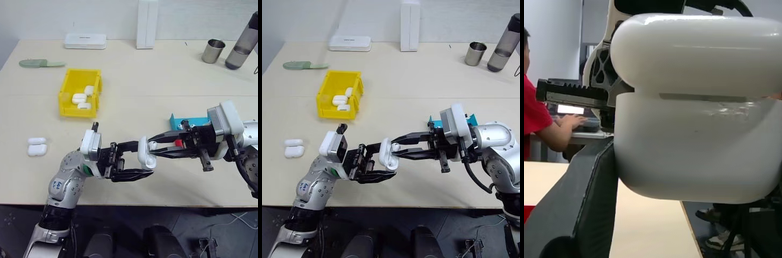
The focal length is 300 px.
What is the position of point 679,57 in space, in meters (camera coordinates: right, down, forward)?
(0.007, -0.018, 0.076)

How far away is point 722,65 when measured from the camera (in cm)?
7.6

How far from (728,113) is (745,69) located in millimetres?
13

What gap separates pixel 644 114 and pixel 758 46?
0.035 meters

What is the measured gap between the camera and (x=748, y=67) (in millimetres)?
75

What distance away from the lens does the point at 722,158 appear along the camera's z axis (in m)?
0.085

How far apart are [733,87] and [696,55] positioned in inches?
0.54

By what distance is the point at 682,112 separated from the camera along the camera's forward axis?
8.4cm

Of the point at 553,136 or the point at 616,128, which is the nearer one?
the point at 616,128

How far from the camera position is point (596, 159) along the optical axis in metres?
0.082

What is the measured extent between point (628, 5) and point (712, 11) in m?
0.054

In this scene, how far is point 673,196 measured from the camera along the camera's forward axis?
0.293ft

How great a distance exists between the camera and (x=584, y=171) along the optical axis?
3.02 inches

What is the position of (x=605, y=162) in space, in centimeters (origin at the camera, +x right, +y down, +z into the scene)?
(-1.3, 0.9, 8.4)

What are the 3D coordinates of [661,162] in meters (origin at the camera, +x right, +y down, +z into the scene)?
(0.003, 0.010, 0.087)

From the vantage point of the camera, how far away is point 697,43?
0.075 meters

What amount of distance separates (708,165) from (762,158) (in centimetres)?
1.5

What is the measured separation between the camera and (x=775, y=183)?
0.087 m

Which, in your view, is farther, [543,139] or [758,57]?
[543,139]
